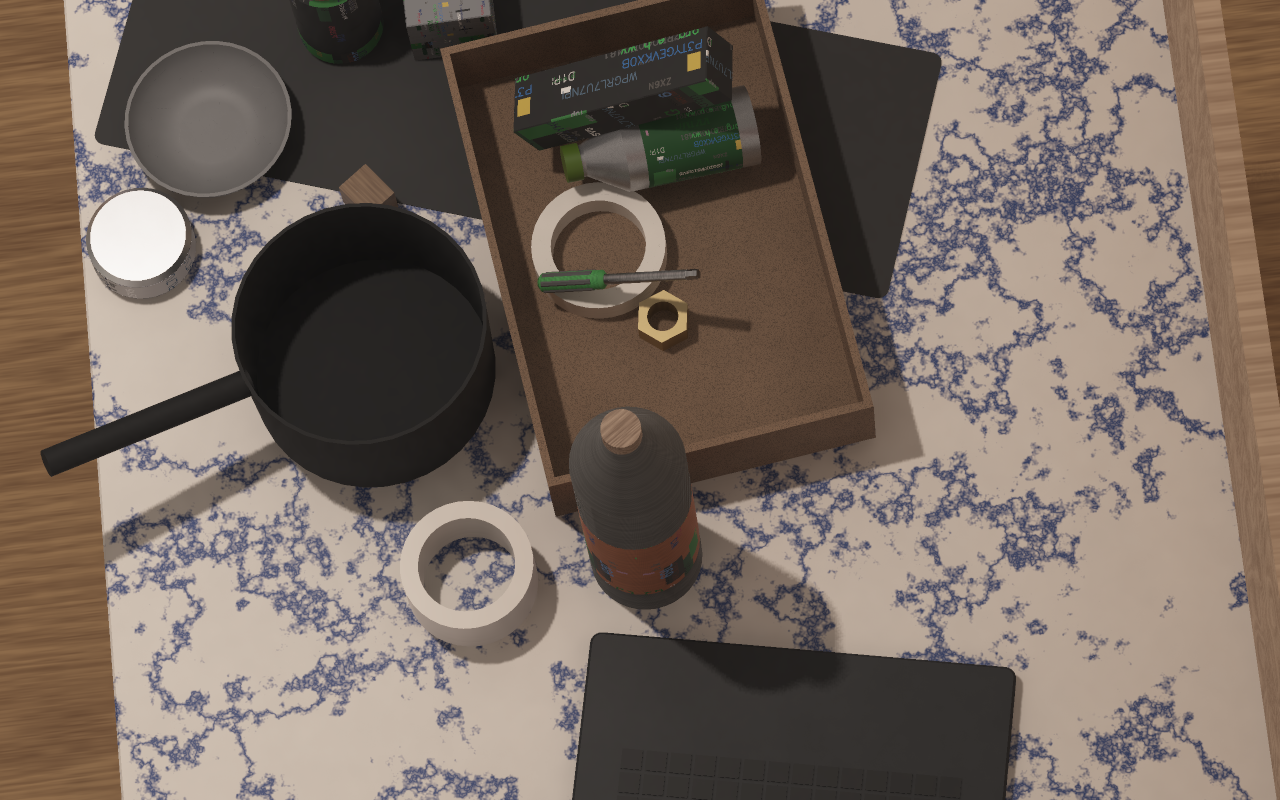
What depth does the camera see pixel (799, 287) at?
452 centimeters, roughly.
What depth does the camera see the screwdriver at (605, 279) at?
It's 447 centimeters away.
camera to the bowl at (208, 119) distance pls
460 centimeters from the camera.
what's the real distance the bowl at (208, 119) to the nut at (658, 305)
Estimated: 40 centimeters.
what is distance of the nut at (658, 305) to the camera
The nut at (658, 305) sits about 451 centimeters away.
Depth of pixel (305, 169) from the viewer?
It's about 458 centimeters away.
